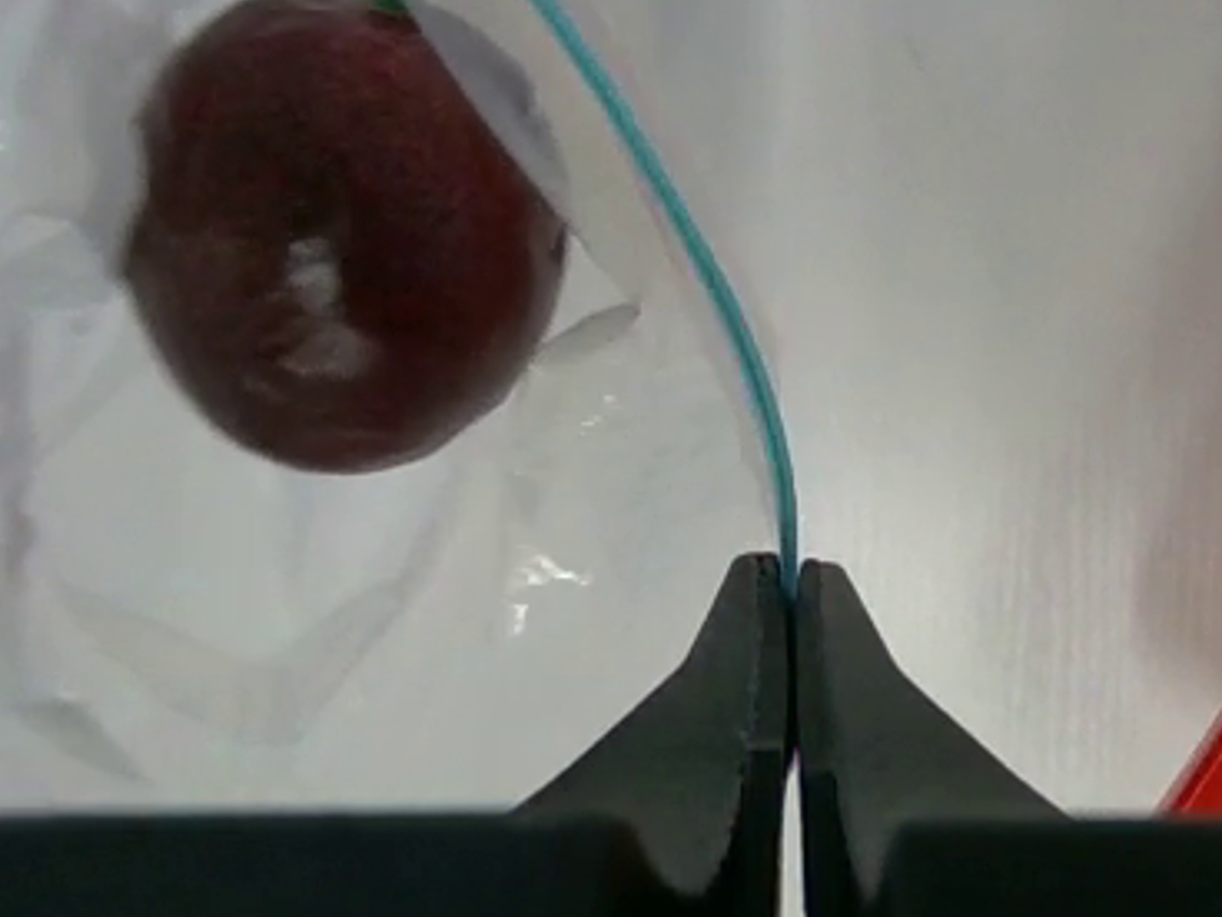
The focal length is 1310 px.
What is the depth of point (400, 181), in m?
0.160
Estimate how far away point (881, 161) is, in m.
0.283
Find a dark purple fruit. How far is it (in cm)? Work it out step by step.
Pixel: (347, 260)
Opposite edges: (183, 49), (461, 426)
Span in the image = √((461 − 183)² + (426 − 49)²) = 468 px
Real span ≈ 5.9 cm
Distance = focal length × real span / span in the image = 1310 × 5.9 / 468 = 16.5 cm
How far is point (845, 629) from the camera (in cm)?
12.0
